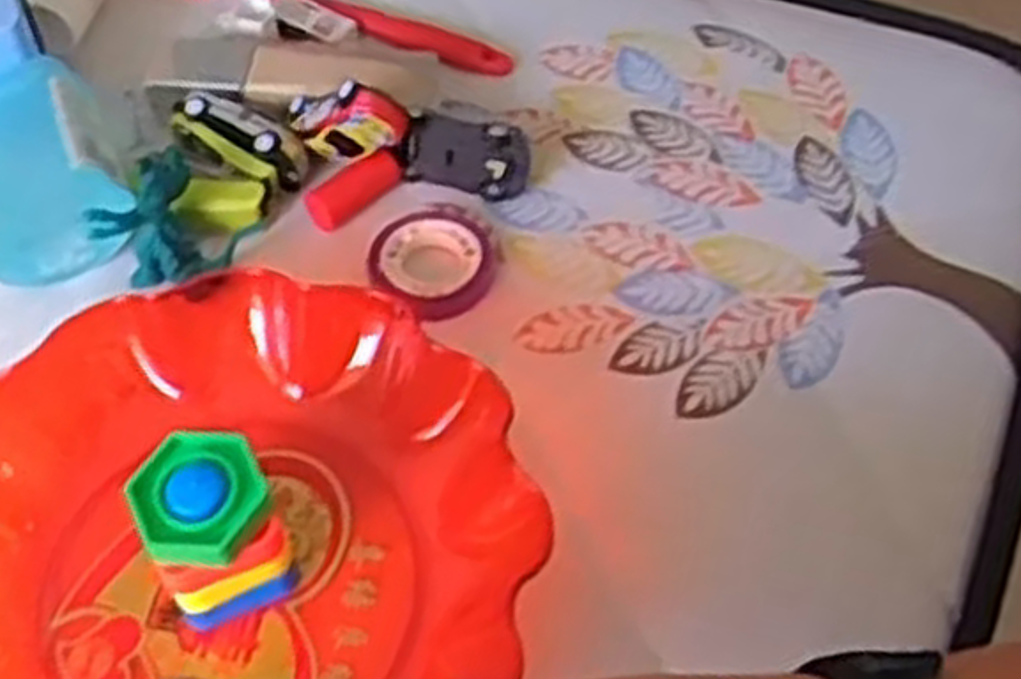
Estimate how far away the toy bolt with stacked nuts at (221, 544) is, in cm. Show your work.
Opposite edges: (172, 432), (250, 615)
Actual size ≈ 6.7 cm
Apparent size = √((250 − 172)² + (615 − 432)²) = 199 px
Focal length ≈ 1340 px
Depth = focal length × actual size / apparent size = 1340 × 6.7 / 199 = 45.1 cm
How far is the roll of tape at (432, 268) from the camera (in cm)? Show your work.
Opposite edges: (366, 261), (497, 261)
Actual size ≈ 5.4 cm
Apparent size = 497 − 366 = 131 px
Depth = focal length × actual size / apparent size = 1340 × 5.4 / 131 = 55.2 cm
